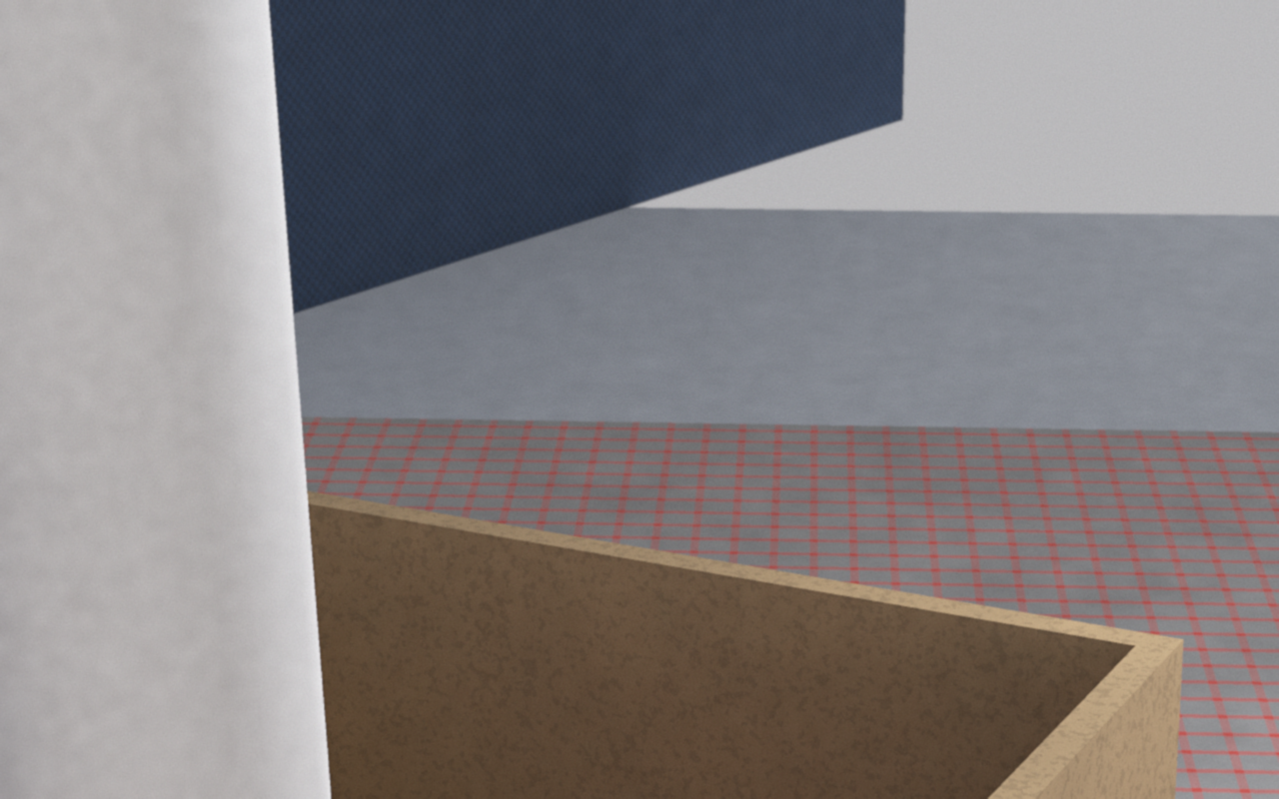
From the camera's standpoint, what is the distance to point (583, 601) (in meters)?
1.199

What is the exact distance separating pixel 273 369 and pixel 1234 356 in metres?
4.118

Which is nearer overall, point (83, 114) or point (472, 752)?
point (83, 114)

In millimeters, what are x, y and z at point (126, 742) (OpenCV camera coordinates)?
(-110, 74, 715)

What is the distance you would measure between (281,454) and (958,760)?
47.5cm

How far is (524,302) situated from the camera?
16.416 ft

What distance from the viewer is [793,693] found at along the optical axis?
1.169 meters

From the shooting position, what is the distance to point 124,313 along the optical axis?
69.3 centimetres

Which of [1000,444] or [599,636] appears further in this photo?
[1000,444]

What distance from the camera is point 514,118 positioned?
527.7 centimetres

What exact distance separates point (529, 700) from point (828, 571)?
0.462 m

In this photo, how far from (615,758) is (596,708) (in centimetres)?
2.0

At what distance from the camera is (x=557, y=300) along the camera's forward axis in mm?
5014

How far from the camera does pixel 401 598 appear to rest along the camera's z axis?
1235 mm

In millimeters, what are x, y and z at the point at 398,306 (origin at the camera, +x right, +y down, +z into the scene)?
(-362, -140, 4982)

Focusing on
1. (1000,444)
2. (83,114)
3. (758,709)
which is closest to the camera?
(83,114)

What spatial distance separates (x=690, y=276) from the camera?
5.146 metres

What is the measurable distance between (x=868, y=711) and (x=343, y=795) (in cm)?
22.9

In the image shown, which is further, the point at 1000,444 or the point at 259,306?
the point at 1000,444

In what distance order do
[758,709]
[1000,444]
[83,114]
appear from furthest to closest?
[1000,444]
[758,709]
[83,114]

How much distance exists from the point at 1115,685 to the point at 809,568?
1.965ft

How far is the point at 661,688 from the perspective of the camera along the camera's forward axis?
1194 millimetres

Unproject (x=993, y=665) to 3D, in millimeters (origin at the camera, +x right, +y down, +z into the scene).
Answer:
(121, 91, 1131)
